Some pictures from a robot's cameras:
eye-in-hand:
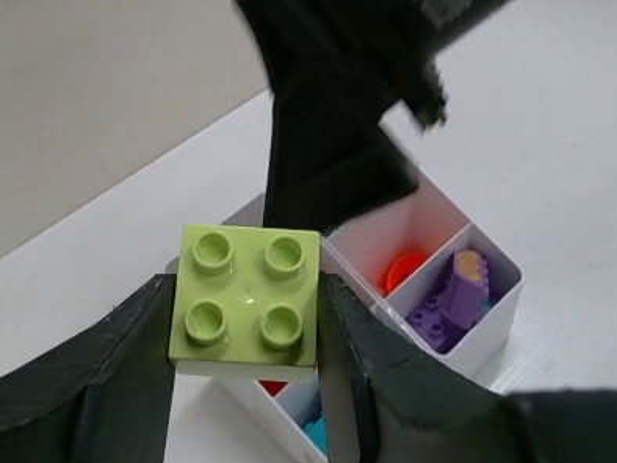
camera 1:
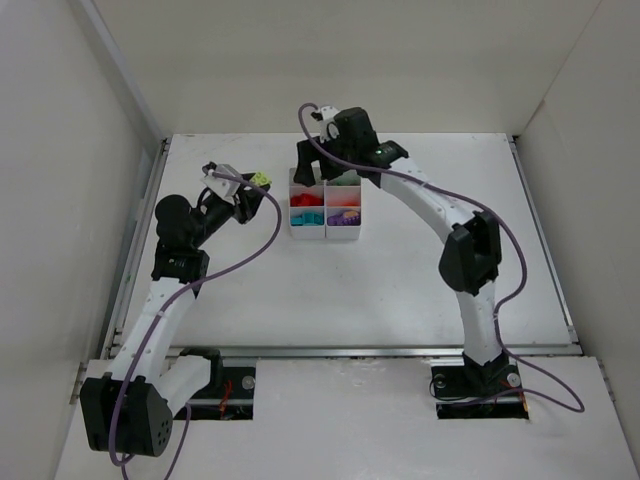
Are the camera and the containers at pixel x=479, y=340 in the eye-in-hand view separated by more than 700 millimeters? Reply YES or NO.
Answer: NO
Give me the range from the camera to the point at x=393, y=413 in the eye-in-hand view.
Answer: approx. 67 millimeters
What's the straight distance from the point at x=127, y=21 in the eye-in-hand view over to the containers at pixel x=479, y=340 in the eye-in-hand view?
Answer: approx. 411 millimeters
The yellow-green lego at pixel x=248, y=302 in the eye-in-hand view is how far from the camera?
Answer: approx. 133 millimeters
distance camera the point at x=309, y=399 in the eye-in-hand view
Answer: approx. 380 millimeters
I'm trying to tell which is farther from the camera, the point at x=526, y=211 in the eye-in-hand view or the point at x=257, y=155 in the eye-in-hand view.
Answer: the point at x=257, y=155 in the eye-in-hand view
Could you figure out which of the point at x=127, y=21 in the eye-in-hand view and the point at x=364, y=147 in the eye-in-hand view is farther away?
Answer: the point at x=127, y=21 in the eye-in-hand view
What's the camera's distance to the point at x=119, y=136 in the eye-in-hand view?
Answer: approx. 611 millimeters
